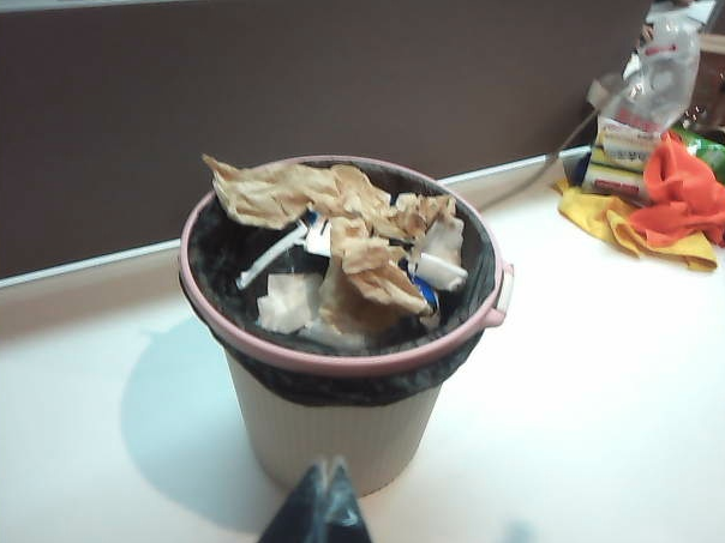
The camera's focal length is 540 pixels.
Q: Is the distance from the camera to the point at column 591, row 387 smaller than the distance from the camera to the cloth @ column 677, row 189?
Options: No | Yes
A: Yes
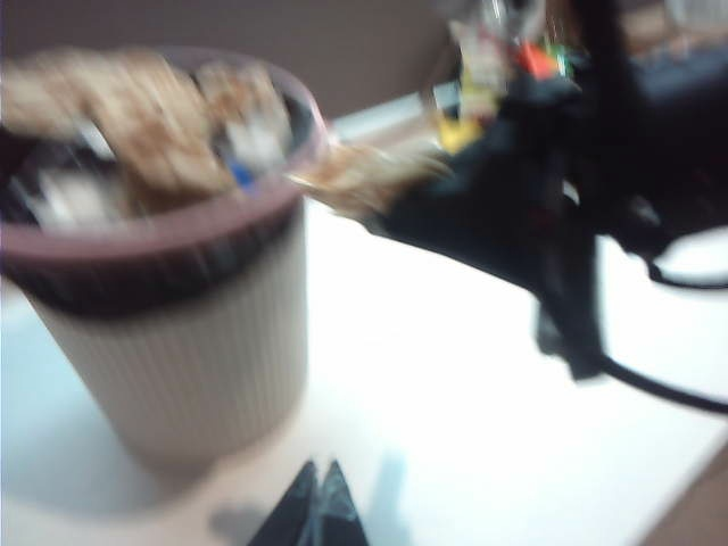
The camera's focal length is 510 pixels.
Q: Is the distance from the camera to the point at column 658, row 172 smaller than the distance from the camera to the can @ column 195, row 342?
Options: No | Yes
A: Yes
